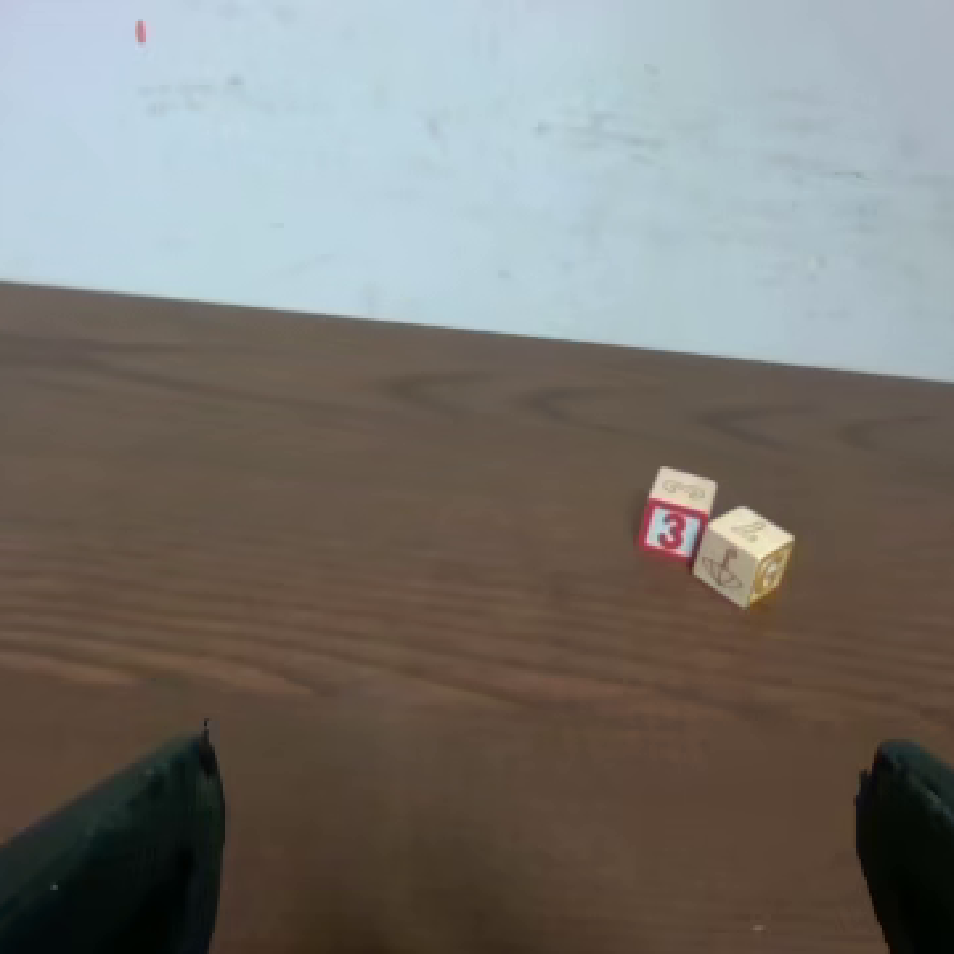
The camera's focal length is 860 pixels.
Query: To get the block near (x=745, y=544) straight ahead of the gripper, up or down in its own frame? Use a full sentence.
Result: In the tool frame, the vertical direction toward the block near (x=745, y=544) is down.
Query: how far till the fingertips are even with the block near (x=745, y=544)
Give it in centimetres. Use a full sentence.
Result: Ignoring sideways offset, the block near (x=745, y=544) is ahead of the fingertips along the gripper's axis by 25.5 centimetres.
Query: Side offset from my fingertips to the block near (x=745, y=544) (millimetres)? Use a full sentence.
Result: The left/right gap between the gripper fingers and the block near (x=745, y=544) measures 89 millimetres right.
